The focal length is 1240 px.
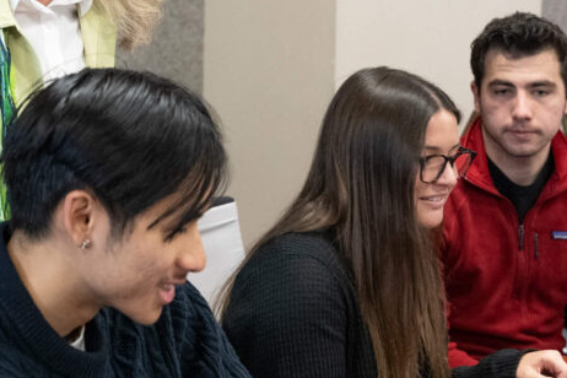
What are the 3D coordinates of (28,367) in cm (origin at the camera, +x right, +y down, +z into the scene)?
(-24, 17, 115)

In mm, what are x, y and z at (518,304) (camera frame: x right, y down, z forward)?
(470, 233, 2536)

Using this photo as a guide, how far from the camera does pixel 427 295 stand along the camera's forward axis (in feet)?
6.10

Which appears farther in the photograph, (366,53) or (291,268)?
(366,53)

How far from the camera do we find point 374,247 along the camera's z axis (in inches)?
71.5

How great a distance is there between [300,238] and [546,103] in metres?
0.90

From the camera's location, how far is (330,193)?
73.5 inches

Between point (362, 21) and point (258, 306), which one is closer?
point (258, 306)

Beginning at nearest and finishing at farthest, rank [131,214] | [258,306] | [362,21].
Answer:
[131,214]
[258,306]
[362,21]

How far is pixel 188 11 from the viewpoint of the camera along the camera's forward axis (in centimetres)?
343

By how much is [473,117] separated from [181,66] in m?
1.05

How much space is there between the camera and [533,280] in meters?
2.55

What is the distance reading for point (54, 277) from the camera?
1179 millimetres

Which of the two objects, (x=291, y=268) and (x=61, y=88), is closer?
(x=61, y=88)

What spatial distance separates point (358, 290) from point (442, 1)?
70.4 inches

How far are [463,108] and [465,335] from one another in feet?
3.70

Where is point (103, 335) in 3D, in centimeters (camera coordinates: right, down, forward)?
(-18, 15, 125)

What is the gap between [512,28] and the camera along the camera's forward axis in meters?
2.54

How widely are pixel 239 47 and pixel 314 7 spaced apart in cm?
28

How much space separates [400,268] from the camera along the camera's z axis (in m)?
1.82

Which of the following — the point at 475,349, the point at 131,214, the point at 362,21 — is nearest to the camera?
the point at 131,214

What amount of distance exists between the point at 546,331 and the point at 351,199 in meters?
0.88

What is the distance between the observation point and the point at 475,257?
2.50 metres
